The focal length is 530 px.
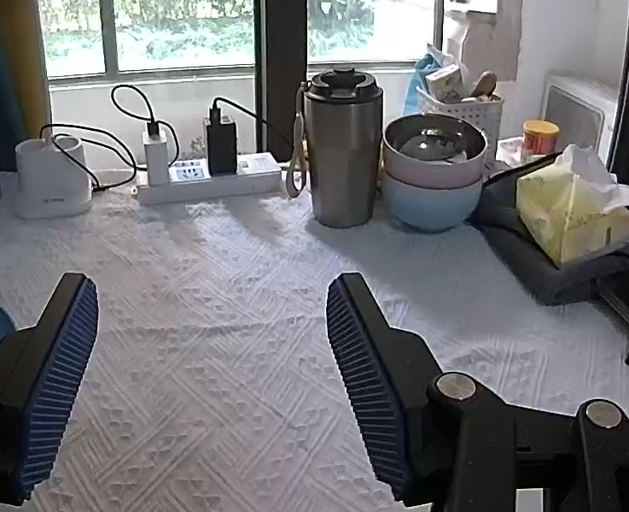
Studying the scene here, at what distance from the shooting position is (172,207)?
62.9 cm

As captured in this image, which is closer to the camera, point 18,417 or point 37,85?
point 18,417

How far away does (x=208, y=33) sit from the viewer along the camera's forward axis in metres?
2.040

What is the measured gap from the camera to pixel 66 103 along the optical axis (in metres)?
1.912

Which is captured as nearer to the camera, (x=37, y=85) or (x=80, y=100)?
(x=37, y=85)

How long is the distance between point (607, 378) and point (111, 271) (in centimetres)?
47.8

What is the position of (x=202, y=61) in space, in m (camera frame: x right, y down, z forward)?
(-0.471, -0.828, 2.107)

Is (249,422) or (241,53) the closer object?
(249,422)

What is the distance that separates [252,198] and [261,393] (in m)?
0.325

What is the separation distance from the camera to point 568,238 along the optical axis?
0.470 metres

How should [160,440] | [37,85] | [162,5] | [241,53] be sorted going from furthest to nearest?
1. [241,53]
2. [162,5]
3. [37,85]
4. [160,440]

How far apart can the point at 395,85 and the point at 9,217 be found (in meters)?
1.995

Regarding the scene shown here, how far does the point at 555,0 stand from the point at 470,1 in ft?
1.458

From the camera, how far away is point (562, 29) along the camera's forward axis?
225.6 cm

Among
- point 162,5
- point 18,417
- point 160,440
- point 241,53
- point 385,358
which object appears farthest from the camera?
point 241,53

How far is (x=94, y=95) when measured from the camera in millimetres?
1963

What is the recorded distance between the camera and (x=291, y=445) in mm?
351

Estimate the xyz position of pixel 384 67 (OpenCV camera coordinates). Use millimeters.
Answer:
(347, -860, 2336)

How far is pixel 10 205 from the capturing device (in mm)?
589

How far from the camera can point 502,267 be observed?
53.5 centimetres

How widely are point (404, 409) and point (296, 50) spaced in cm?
74.2

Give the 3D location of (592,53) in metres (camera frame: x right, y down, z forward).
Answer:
(1.514, -0.945, 2.345)

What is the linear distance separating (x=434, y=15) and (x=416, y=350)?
99.41 inches
